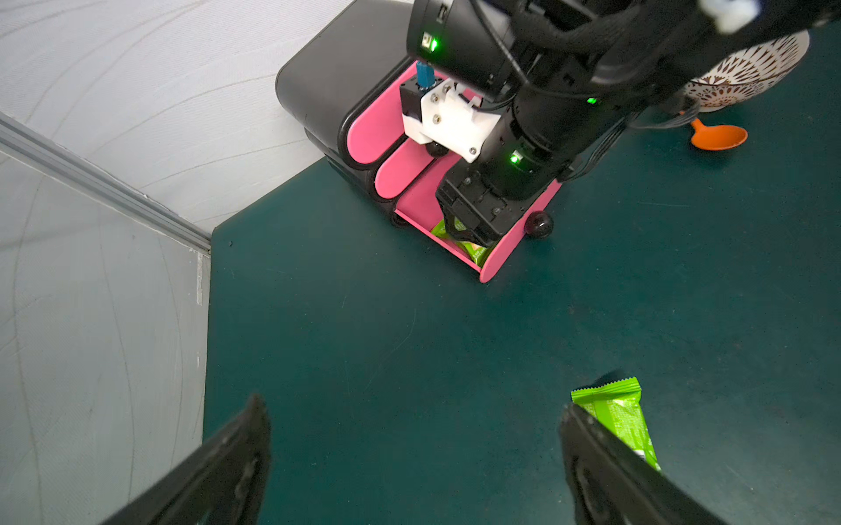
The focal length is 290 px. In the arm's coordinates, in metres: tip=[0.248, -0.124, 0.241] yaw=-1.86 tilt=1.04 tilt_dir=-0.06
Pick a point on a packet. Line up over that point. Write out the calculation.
Packet: pixel (619, 418)
Going straight down, the gripper lands at: (502, 432)
Error right in the picture: about 0.096 m
Error up in the picture: about 0.009 m
Picture right, in the arm's axes = (cos(yaw), sin(yaw)) = (cos(-1.86), sin(-1.86)) = (-0.285, -0.958)
Picture up, in the arm's axes = (-sin(yaw), cos(yaw)) = (0.958, -0.285)
Move = error right * picture right + error up * picture up = 0.096 * (-0.285, -0.958) + 0.009 * (0.958, -0.285) = (-0.019, -0.095) m
Target = tip + move = (0.248, -0.124) + (-0.019, -0.095) = (0.229, -0.219) m
Length of the move = sqrt((-0.019)^2 + (-0.095)^2) = 0.097 m
Lined up already (within 0.02 m)? 0.097 >= 0.02, so no
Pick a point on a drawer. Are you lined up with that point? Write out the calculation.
Drawer: pixel (505, 254)
Going straight down, the gripper lands at: (502, 432)
Error right in the picture: about 0.030 m
Error up in the picture: about 0.170 m
Picture right, in the arm's axes = (cos(yaw), sin(yaw)) = (cos(-1.86), sin(-1.86)) = (-0.285, -0.958)
Picture up, in the arm's axes = (-sin(yaw), cos(yaw)) = (0.958, -0.285)
Move = error right * picture right + error up * picture up = 0.030 * (-0.285, -0.958) + 0.170 * (0.958, -0.285) = (0.154, -0.077) m
Target = tip + move = (0.248, -0.124) + (0.154, -0.077) = (0.402, -0.201) m
Length of the move = sqrt(0.154^2 + (-0.077)^2) = 0.172 m
Lined up (within 0.02 m)? 0.172 >= 0.02, so no
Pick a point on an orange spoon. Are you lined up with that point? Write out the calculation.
Orange spoon: pixel (719, 136)
Going straight down, the gripper lands at: (502, 432)
Error right in the picture: about 0.270 m
Error up in the picture: about 0.261 m
Picture right, in the arm's axes = (cos(yaw), sin(yaw)) = (cos(-1.86), sin(-1.86)) = (-0.285, -0.958)
Picture up, in the arm's axes = (-sin(yaw), cos(yaw)) = (0.958, -0.285)
Move = error right * picture right + error up * picture up = 0.270 * (-0.285, -0.958) + 0.261 * (0.958, -0.285) = (0.173, -0.333) m
Target = tip + move = (0.248, -0.124) + (0.173, -0.333) = (0.421, -0.457) m
Length of the move = sqrt(0.173^2 + (-0.333)^2) = 0.375 m
Lined up (within 0.02 m)? 0.375 >= 0.02, so no
